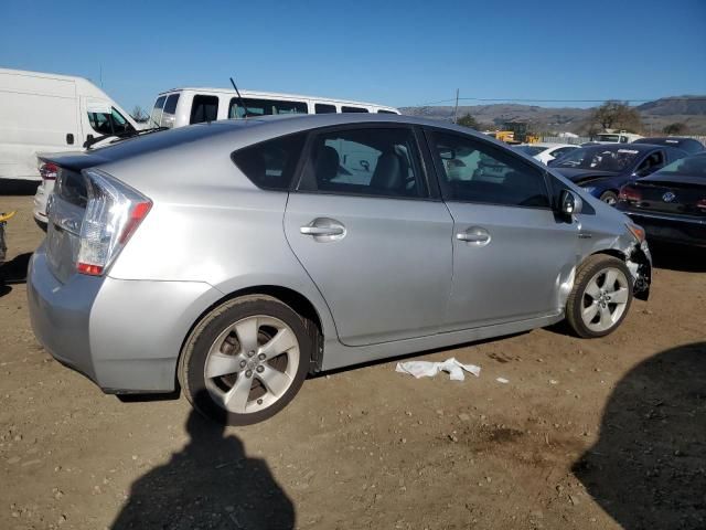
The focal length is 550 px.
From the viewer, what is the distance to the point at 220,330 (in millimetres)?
2635

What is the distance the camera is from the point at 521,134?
46688mm

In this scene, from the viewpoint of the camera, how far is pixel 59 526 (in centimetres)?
216

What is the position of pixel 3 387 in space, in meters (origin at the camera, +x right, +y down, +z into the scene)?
(-2.02, 0.70, 3.16)

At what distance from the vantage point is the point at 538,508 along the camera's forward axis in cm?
238

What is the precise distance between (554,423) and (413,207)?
4.76ft

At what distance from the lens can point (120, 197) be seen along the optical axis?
2.42 m

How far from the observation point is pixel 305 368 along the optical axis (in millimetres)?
2977

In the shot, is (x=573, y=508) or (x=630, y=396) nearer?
(x=573, y=508)

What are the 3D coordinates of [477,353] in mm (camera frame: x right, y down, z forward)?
(899, 643, 3967)

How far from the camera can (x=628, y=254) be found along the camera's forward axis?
435cm

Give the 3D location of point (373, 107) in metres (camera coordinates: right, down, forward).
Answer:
(0.38, -2.90, 10.12)

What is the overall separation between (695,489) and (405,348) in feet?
5.15

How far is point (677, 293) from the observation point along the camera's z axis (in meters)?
5.74

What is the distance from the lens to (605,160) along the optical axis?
1014cm

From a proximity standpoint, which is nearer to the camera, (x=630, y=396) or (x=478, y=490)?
(x=478, y=490)

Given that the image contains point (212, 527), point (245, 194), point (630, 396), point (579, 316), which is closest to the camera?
point (212, 527)

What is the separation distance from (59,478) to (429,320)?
2064mm

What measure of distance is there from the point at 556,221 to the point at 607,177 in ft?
21.6

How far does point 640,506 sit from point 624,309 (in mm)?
2280

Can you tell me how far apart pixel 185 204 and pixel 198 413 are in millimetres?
1191

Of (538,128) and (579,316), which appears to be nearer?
(579,316)

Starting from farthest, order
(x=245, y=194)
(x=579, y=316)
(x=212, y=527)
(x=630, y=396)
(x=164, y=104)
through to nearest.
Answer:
1. (x=164, y=104)
2. (x=579, y=316)
3. (x=630, y=396)
4. (x=245, y=194)
5. (x=212, y=527)
